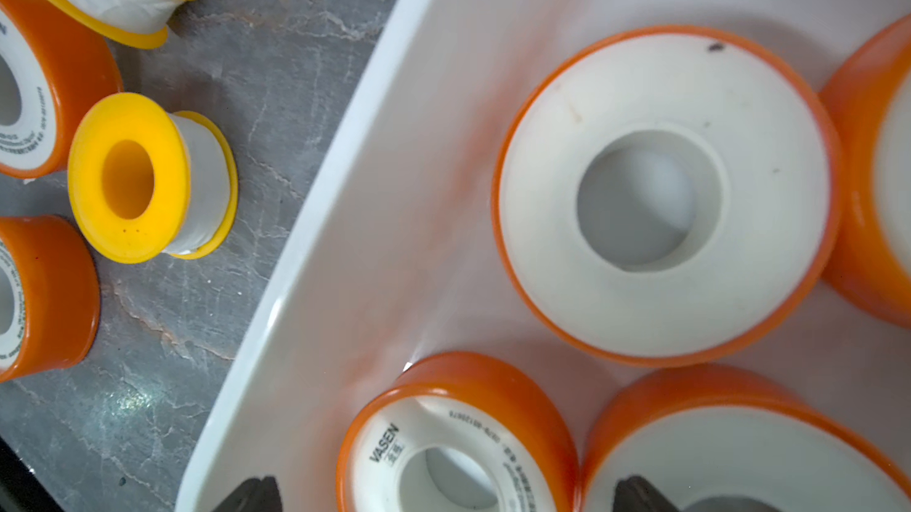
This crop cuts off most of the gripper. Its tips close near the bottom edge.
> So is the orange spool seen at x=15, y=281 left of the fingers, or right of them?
left
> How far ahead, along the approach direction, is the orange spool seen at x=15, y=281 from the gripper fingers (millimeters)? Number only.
95
